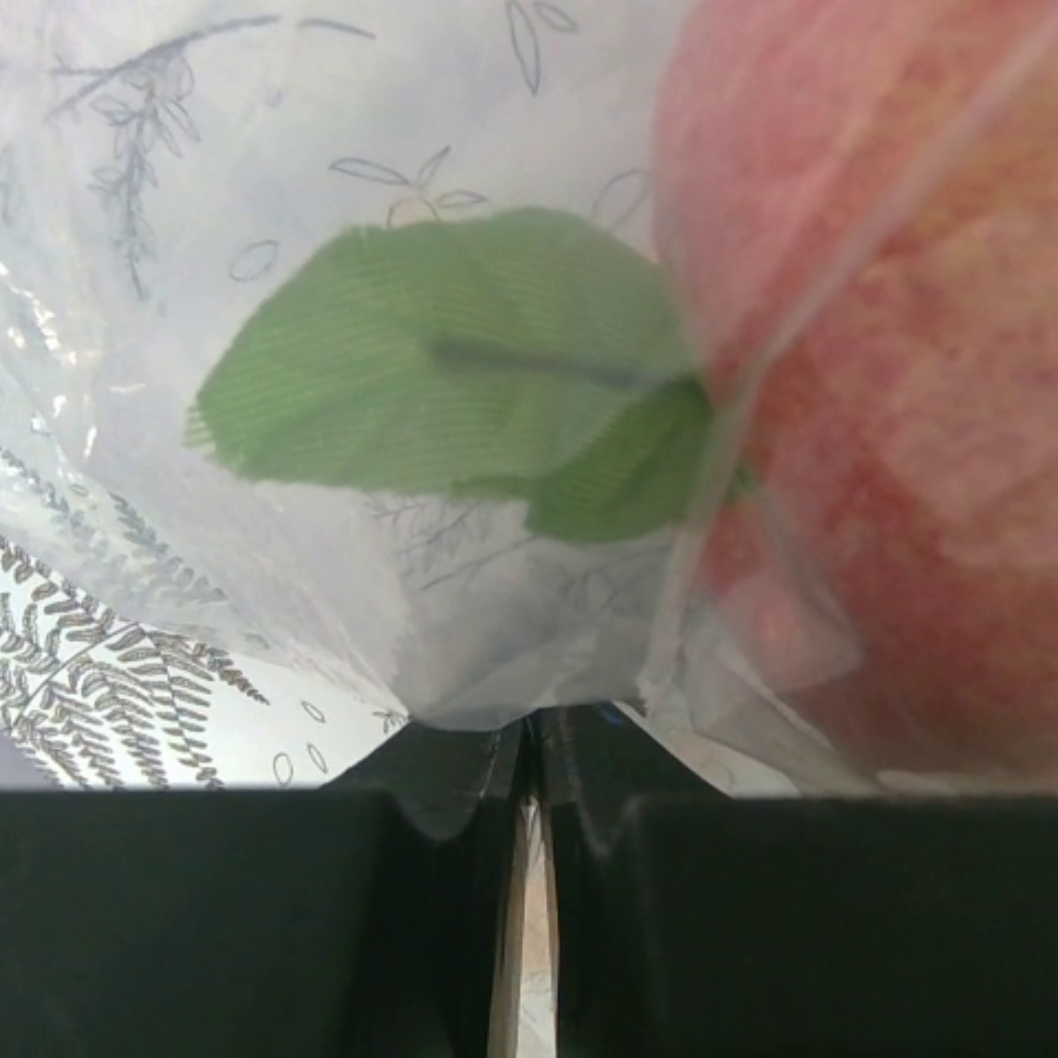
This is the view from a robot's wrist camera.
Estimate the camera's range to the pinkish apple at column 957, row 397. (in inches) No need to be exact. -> about 4 inches
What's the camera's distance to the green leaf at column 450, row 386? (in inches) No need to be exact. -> about 5 inches
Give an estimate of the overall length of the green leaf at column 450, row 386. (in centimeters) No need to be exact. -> about 7 centimeters
